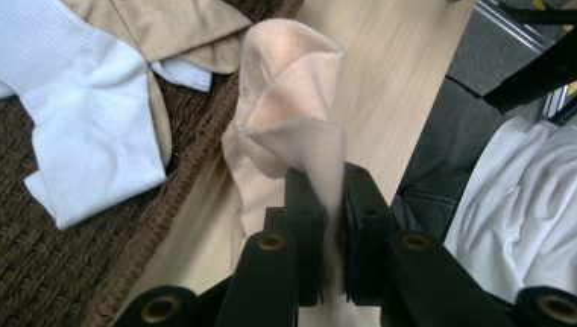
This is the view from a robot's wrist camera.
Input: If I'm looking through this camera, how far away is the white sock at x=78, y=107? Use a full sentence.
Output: The white sock at x=78, y=107 has a depth from the camera of 23.7 centimeters.
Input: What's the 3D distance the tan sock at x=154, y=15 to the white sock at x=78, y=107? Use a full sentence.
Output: In the real scene, the tan sock at x=154, y=15 and the white sock at x=78, y=107 are separated by 8.9 centimeters, point to point.
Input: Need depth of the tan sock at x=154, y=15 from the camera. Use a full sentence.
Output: Along the camera's viewing axis, the tan sock at x=154, y=15 is 25.7 centimeters out.
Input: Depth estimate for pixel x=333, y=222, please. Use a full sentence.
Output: The z-distance from the camera to pixel x=333, y=222 is 8.8 centimeters.
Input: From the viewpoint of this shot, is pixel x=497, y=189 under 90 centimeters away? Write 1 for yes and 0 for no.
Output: 1
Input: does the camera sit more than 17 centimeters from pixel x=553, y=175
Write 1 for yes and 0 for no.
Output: 1
